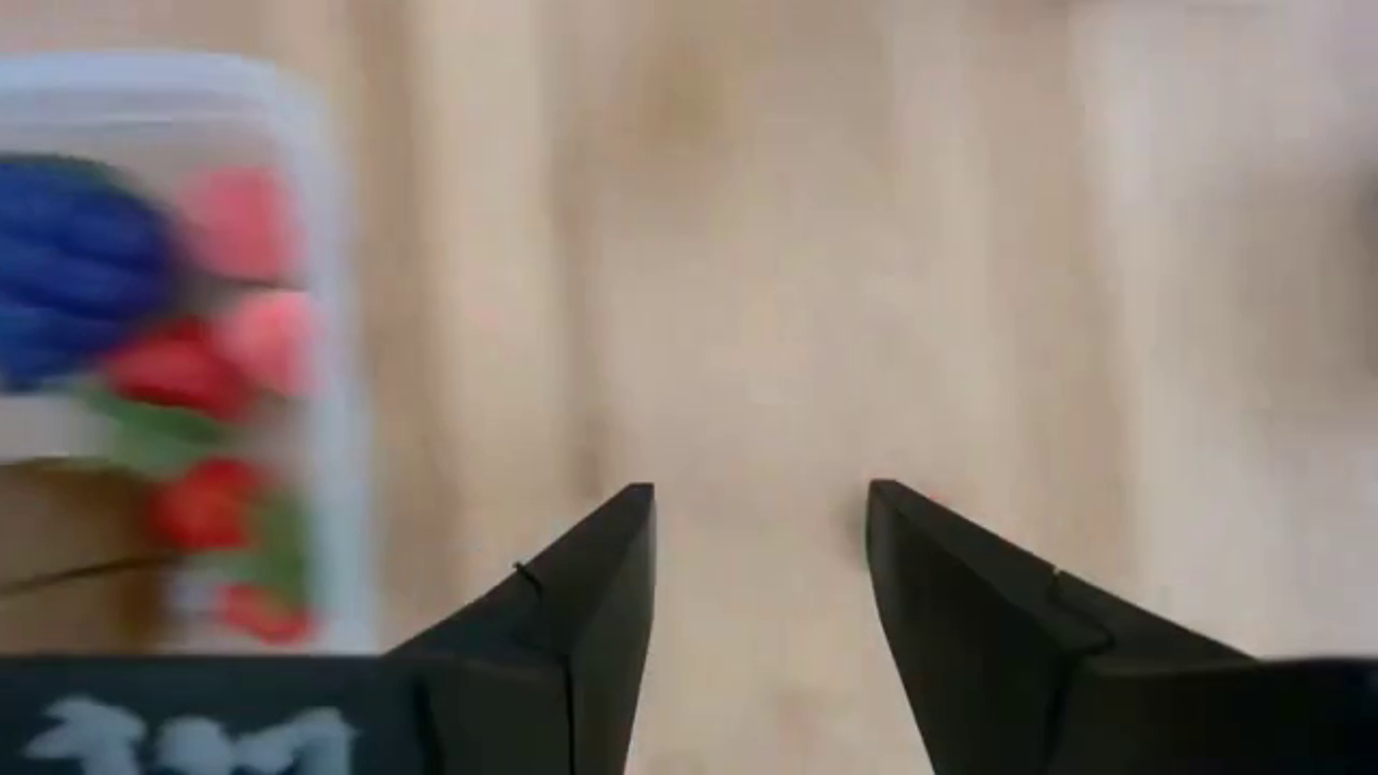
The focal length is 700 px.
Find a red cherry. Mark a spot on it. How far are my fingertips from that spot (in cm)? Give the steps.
Where the fingertips would meet: at (764, 513), depth: about 10.9 cm
Red cherry: at (203, 504), depth: about 19.1 cm
Forward = object depth - fingertip depth = 19.1 - 10.9 = 8.2 cm
Right of the fingertips: about -14.6 cm
Down from the fingertips: about 1.2 cm
Distance = sqrt(forward^2 + right^2 + down^2) = sqrt(8.2^2 + (-14.6)^2 + 1.2^2) = 16.8 cm
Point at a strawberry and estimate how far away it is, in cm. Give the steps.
Position in the image: (169, 369)
Edge pixels: (170, 406), (191, 318)
Apparent size = sqrt((191 - 170)^2 + (406 - 318)^2) = 90 px
Actual size: about 2.5 cm
Distance from the camera = focal length * actual size / apparent size = 700 * 2.5 / 90 = 19.4 cm
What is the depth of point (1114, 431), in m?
0.252
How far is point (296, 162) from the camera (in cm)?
19.6
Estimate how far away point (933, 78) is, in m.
0.249
